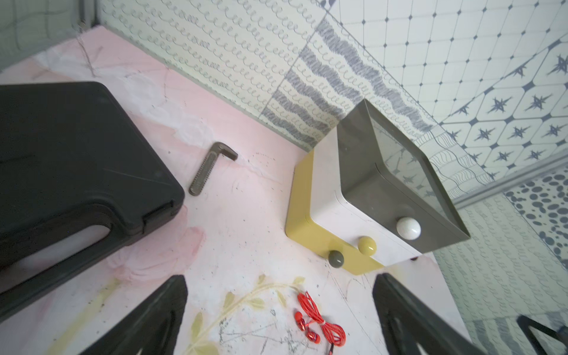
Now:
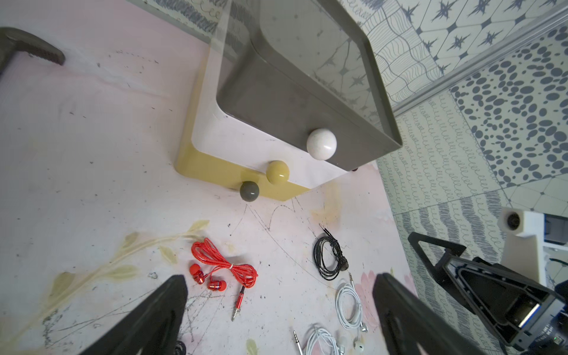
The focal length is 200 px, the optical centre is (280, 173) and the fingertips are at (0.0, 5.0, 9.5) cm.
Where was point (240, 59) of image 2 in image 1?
[365, 173]
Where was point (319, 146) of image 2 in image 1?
[408, 229]
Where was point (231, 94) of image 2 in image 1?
[353, 191]
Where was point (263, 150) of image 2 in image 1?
[357, 227]
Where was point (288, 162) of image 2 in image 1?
[375, 239]
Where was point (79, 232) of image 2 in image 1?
[237, 266]
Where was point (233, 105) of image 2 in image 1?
[352, 196]
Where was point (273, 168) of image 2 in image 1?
[364, 241]
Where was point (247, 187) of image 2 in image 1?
[335, 255]
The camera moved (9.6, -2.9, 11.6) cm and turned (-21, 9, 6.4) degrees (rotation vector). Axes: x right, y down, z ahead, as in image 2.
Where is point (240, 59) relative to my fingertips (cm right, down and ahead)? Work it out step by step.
Same point in image 1: (365, 173)
Lens distortion: small
Corrected for the turn = (365, 173) rotated by (21, -9, -6.4) degrees = (330, 90)
Shift in x = 330 − 240 = 90 px
Pixels from centre = 330 − 280 = 50 px
Depth = (focal length × move right − pixels from centre × move ahead) ÷ shift = (200 × 9.6 − 50 × 11.6) ÷ 90 = (1920 − 580) ÷ 90 = 1340 ÷ 90 = 14.9 cm
Right of the camera ≈ -3.0 cm
Down from the camera ≈ -8.0 cm
From the fingertips = (right, down, depth) − fingertips = (-3.0, -8.0, 14.9) − (0.0, 5.0, 9.5) = (-3.0, -13.0, 5.4) cm
Would the fingertips close on that exact spot? no
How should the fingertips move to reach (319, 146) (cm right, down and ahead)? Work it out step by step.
Same point in image 1: (408, 229)
Lens distortion: small
Corrected for the turn = (408, 229) rotated by (21, -9, -6.4) degrees = (366, 141)
Shift in x = 366 − 319 = 47 px
Pixels from centre = 366 − 280 = 86 px
Depth = (focal length × move right − pixels from centre × move ahead) ÷ shift = (200 × 9.6 − 86 × 11.6) ÷ 47 = (1920 − 997.6) ÷ 47 = 922.4 ÷ 47 = 19.6 cm
Right of the camera ≈ 3.8 cm
Down from the camera ≈ -2.4 cm
From the fingertips = (right, down, depth) − fingertips = (3.8, -2.4, 19.6) − (0.0, 5.0, 9.5) = (3.8, -7.4, 10.1) cm
Would the fingertips close on that exact spot? no
